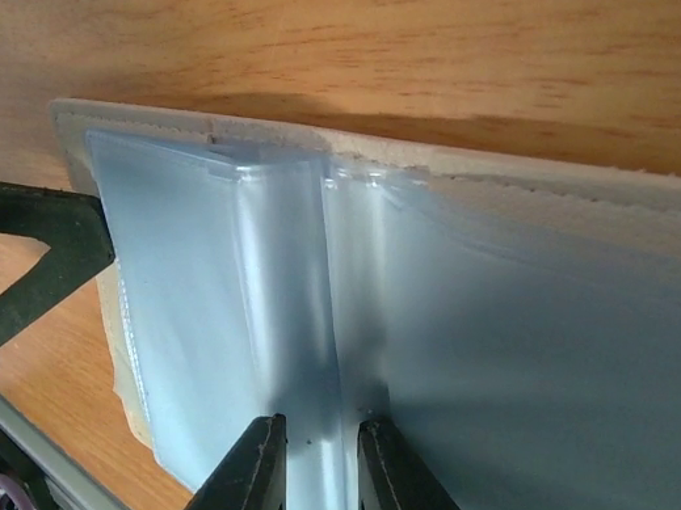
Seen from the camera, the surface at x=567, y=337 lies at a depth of 60mm.
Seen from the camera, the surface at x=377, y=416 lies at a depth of 86mm.
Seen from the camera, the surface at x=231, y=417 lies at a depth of 105mm.
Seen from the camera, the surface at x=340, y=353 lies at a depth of 83mm.
